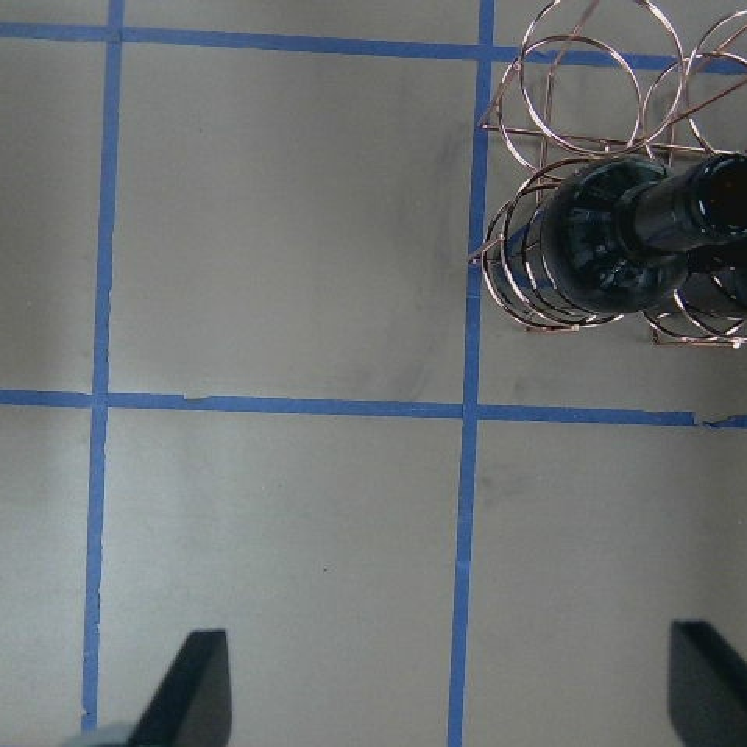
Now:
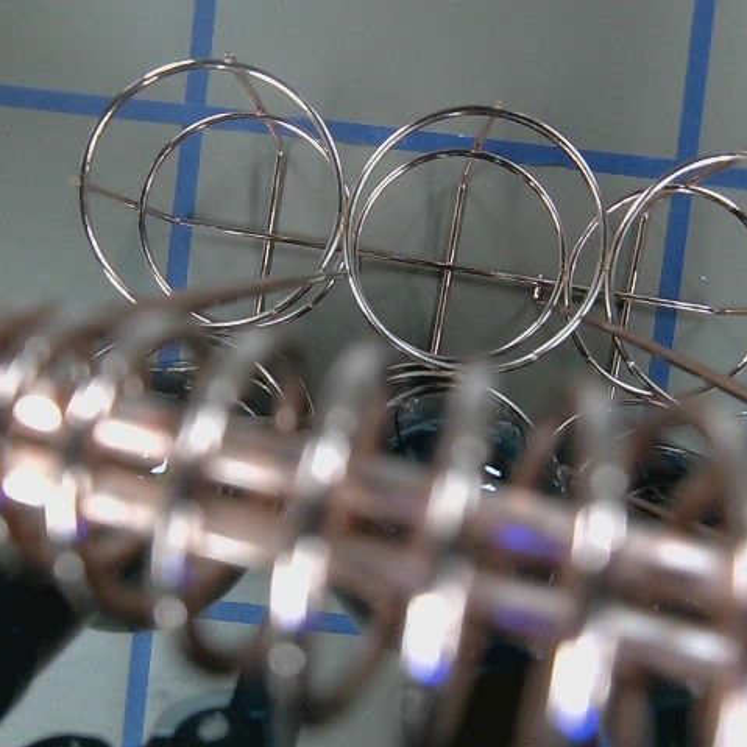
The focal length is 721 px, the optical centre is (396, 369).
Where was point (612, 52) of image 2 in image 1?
out of view
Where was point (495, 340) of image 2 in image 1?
hidden
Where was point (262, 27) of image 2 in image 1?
out of view
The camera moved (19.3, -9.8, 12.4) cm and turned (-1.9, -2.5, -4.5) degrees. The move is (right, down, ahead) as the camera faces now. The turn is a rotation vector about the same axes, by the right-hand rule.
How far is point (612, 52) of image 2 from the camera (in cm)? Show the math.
Match in image 1: out of view, so can't triangulate
Depth by eye: about 33.9 cm
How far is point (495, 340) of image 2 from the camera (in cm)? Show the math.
Match in image 1: hidden, so can't triangulate
Depth by eye: about 34.8 cm
